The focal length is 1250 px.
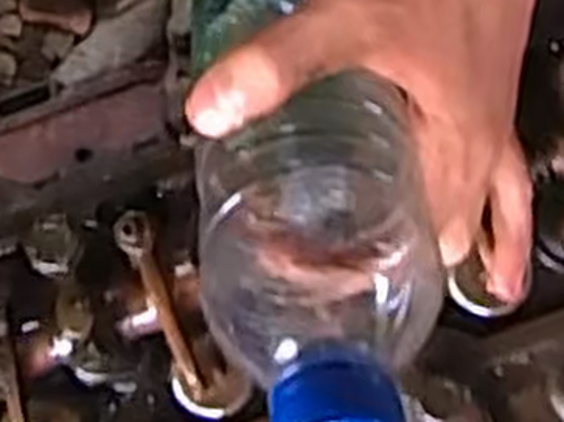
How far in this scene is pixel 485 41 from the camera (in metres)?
0.373

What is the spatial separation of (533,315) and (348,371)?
0.208m

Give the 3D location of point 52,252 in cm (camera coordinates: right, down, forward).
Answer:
(-8.1, 1.4, 43.8)

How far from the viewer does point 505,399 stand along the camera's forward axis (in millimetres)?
498

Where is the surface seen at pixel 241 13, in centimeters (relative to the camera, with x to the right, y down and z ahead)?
(-1.3, -6.3, 39.6)

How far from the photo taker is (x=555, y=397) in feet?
1.605

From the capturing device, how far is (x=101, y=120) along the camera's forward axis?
0.653 meters

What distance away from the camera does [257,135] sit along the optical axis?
35.0 cm

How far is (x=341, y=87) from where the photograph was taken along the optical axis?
36.5 cm

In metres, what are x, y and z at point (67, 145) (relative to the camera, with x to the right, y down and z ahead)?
(-0.112, -0.035, 0.649)

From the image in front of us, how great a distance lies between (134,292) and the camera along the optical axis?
17.56 inches

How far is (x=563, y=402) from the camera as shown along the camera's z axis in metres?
0.485

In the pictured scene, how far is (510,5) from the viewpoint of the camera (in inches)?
14.84
